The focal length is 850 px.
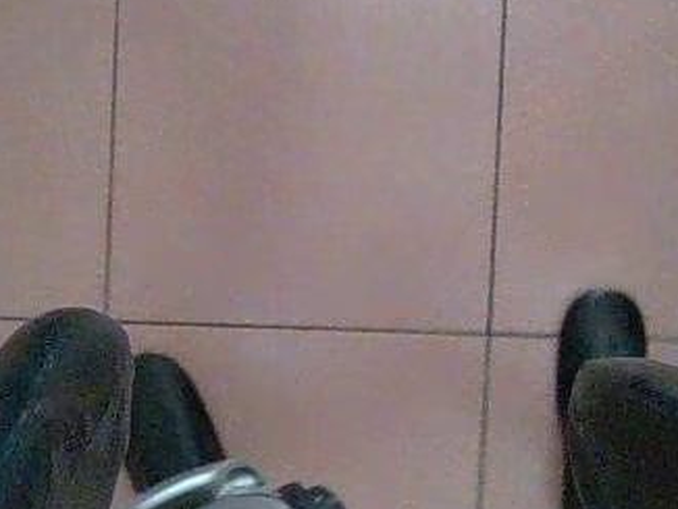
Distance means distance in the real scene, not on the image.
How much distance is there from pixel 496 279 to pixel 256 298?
0.19 meters

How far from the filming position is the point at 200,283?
2.078 ft

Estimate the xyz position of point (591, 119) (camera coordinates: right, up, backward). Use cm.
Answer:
(19.8, 10.6, -68.7)

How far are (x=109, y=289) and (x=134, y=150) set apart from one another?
105 mm

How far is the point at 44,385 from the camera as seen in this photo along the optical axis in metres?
0.08

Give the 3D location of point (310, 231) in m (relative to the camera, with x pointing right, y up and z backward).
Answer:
(-0.022, 0.017, -0.648)

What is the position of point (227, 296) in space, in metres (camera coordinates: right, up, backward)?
(-0.085, -0.031, -0.635)

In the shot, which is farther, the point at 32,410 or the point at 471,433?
the point at 471,433

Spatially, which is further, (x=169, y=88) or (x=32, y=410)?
(x=169, y=88)

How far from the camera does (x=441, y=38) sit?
667mm

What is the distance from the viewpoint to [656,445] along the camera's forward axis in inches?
3.27

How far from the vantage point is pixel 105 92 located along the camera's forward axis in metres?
0.63

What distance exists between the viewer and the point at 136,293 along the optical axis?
0.63m

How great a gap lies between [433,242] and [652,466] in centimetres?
58.2

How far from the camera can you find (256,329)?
0.64 m

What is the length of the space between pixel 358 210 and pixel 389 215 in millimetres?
24

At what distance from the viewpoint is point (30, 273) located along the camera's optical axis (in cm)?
61.3

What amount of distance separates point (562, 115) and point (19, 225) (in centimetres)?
42.4

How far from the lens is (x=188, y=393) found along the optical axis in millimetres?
643

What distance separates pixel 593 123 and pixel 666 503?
2.107 feet
